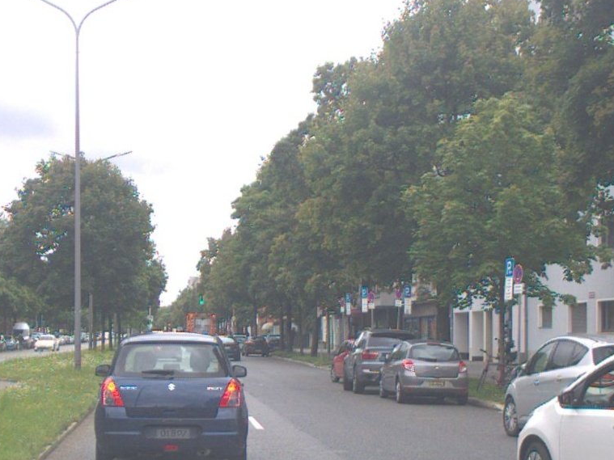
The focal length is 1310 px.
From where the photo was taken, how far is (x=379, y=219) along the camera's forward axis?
44081mm

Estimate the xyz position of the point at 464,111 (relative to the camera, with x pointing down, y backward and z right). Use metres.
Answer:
(-3.26, -38.95, 4.56)

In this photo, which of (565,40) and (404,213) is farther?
(404,213)

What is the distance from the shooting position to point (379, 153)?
39.2 meters

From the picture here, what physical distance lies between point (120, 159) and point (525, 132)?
31.9 metres

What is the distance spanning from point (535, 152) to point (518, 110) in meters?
3.62

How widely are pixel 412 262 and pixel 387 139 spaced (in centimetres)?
395

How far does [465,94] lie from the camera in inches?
1554

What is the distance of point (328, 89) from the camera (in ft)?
193

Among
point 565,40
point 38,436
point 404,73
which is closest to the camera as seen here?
point 38,436

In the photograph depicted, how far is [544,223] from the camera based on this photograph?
110 ft

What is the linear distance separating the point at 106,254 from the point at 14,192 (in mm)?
5814

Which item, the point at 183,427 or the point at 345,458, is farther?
the point at 345,458

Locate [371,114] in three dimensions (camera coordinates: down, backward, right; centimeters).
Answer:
(-333, -4021, 193)

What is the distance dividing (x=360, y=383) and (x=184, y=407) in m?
23.3

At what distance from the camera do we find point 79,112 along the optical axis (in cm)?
3590

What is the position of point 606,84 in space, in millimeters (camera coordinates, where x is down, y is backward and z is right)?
(-2142, -21067, 4628)

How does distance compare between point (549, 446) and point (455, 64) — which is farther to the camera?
point (455, 64)

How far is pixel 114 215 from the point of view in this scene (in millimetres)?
55757

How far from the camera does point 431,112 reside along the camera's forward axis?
39.0 meters

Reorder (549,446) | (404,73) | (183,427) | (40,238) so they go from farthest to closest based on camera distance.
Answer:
(40,238) → (404,73) → (183,427) → (549,446)

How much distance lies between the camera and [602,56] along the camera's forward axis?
23.5m

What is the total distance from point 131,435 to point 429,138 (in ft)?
88.0
